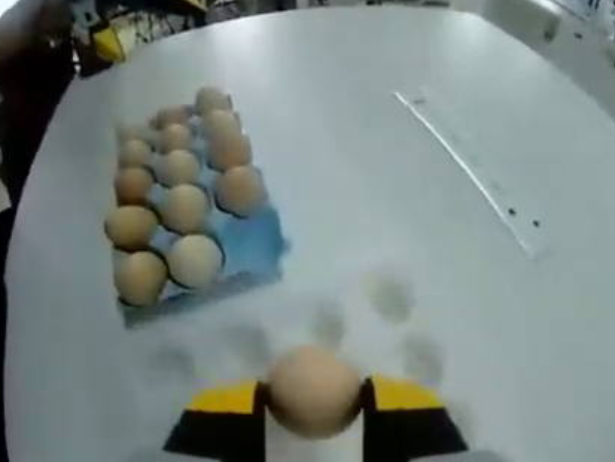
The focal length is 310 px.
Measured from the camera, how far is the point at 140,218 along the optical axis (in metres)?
0.23

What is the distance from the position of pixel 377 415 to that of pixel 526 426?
198mm

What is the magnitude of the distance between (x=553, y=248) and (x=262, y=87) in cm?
41.8

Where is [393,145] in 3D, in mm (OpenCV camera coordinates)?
(96, -96, 333)

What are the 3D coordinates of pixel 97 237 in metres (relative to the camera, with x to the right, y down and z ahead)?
(-0.213, 0.006, 0.267)

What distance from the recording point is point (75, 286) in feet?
0.77

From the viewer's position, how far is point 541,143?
355 mm

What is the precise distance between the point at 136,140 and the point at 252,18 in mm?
516

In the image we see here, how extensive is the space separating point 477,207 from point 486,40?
621 mm

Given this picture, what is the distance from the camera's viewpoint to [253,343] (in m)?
0.20

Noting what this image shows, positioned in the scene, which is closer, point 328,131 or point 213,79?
point 328,131

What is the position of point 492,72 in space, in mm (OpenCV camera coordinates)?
(358, -312, 477)

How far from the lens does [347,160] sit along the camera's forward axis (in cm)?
31.8

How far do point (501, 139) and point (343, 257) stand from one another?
294 millimetres

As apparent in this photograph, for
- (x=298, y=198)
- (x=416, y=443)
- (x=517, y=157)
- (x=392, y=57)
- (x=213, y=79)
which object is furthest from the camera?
(x=392, y=57)

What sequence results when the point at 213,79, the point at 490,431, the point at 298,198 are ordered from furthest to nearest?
the point at 213,79 → the point at 298,198 → the point at 490,431

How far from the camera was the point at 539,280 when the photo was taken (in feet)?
0.77

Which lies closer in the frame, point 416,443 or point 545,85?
point 416,443

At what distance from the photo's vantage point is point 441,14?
69.3 centimetres

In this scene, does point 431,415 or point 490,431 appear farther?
point 490,431

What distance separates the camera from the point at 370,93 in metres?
0.40

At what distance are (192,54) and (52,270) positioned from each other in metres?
0.46

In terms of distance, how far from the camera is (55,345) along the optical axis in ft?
0.66
